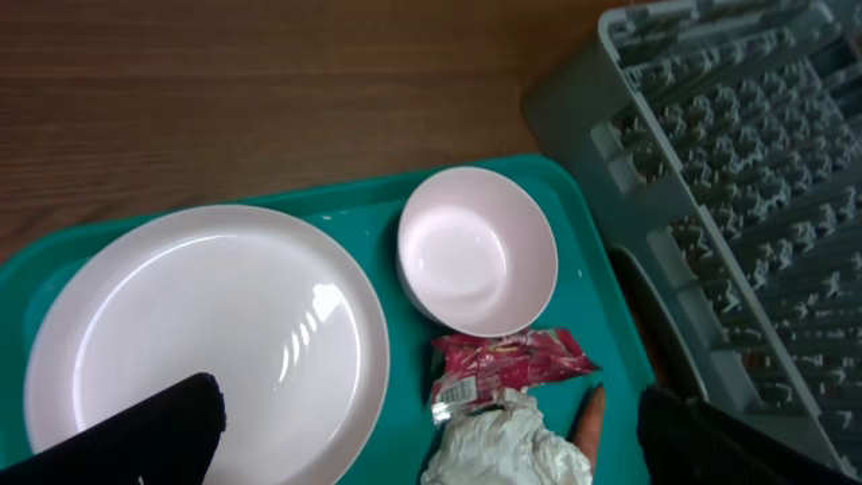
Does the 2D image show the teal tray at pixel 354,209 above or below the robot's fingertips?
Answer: Above.
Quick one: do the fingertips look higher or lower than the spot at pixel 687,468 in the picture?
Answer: Higher.
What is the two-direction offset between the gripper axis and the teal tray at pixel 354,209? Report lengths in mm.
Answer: 57 millimetres to the left and 48 millimetres down.
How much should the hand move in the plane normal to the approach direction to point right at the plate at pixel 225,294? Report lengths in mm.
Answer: 129 millimetres to the left and 76 millimetres down.
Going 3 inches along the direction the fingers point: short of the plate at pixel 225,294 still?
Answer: Yes.
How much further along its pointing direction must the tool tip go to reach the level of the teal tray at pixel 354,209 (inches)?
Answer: 9.1 inches.
